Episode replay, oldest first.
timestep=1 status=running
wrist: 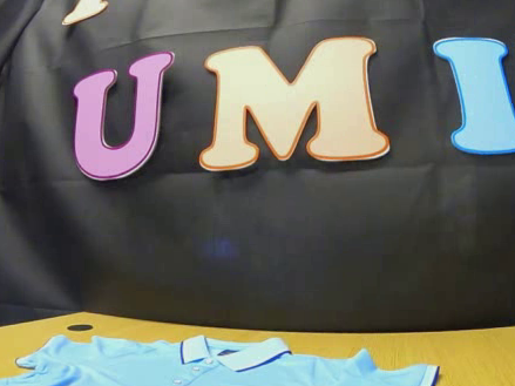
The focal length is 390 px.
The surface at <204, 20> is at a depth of 80.9 cm.
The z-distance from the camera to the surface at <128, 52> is 84.4 cm.
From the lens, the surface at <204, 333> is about 64.7 cm away.
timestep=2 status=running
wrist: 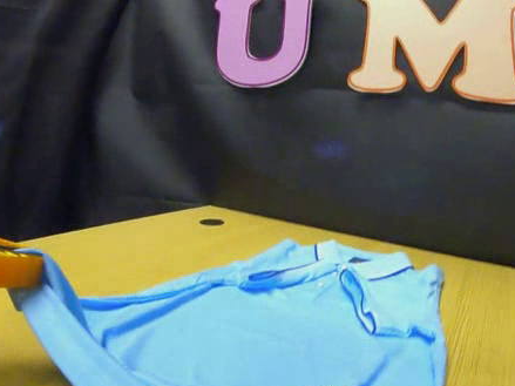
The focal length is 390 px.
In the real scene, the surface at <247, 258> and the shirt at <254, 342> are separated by 26.7 cm, point to point.
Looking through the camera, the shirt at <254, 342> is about 35.2 cm away.
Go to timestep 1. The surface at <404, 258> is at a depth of 61.1 cm.
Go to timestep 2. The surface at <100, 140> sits 107.7 cm from the camera.
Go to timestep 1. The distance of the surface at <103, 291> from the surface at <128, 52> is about 64.8 cm.
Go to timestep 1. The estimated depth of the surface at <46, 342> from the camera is 52.2 cm.
